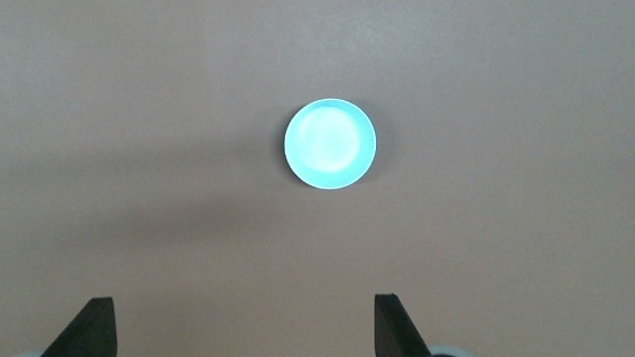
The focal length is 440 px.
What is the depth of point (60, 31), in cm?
60.5
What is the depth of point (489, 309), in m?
0.646
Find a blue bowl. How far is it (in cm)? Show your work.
Pixel: (328, 144)
Edges: (283, 144), (376, 144)
Span in the image = 376 - 283 = 93 px
Actual span ≈ 12.4 cm
Distance = focal length · actual span / span in the image = 440 · 12.4 / 93 = 58.7 cm
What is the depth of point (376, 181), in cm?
62.4
